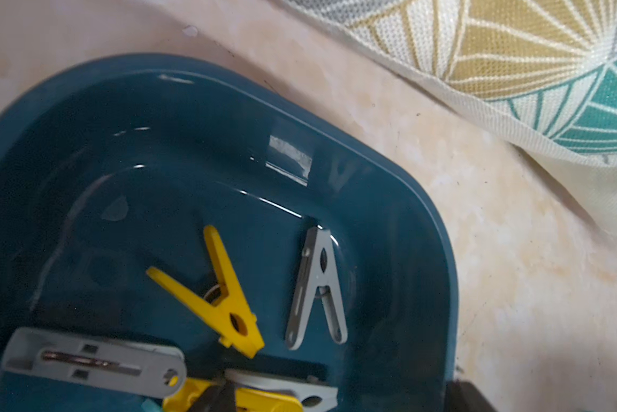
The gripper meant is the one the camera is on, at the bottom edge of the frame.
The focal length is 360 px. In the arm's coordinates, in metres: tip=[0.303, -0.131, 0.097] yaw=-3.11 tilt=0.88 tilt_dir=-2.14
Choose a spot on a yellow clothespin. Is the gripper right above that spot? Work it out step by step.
Yellow clothespin: pixel (227, 314)
Going straight down, the gripper lands at: (238, 356)
Error right in the picture ≈ -0.008 m
Error up in the picture ≈ 0.018 m
Picture right, in the arm's axes = (cos(yaw), sin(yaw)) = (cos(-3.11), sin(-3.11)) = (-1.000, -0.032)
Picture up, in the arm's axes = (-sin(yaw), cos(yaw)) = (0.032, -1.000)
Move = error right · picture right + error up · picture up = -0.008 · (-1.000, -0.032) + 0.018 · (0.032, -1.000) = (0.009, -0.018) m
Target = tip + move = (0.303, -0.131) + (0.009, -0.018) = (0.312, -0.149) m
Length of the move = √(0.009² + (-0.018)²) = 0.02012 m
Lined up (within 0.02 m)? 0.02012 ≥ 0.02, so no
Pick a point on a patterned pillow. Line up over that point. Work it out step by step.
Patterned pillow: pixel (601, 15)
Going straight down, the gripper lands at: (238, 356)
Error right in the picture ≈ 0.100 m
Error up in the picture ≈ 0.127 m
Picture right, in the arm's axes = (cos(yaw), sin(yaw)) = (cos(-3.11), sin(-3.11)) = (-1.000, -0.032)
Picture up, in the arm's axes = (-sin(yaw), cos(yaw)) = (0.032, -1.000)
Move = error right · picture right + error up · picture up = 0.100 · (-1.000, -0.032) + 0.127 · (0.032, -1.000) = (-0.096, -0.130) m
Target = tip + move = (0.303, -0.131) + (-0.096, -0.130) = (0.207, -0.261) m
Length of the move = √((-0.096)² + (-0.130)²) = 0.162 m
Already lined up (within 0.02 m)? 0.162 ≥ 0.02, so no
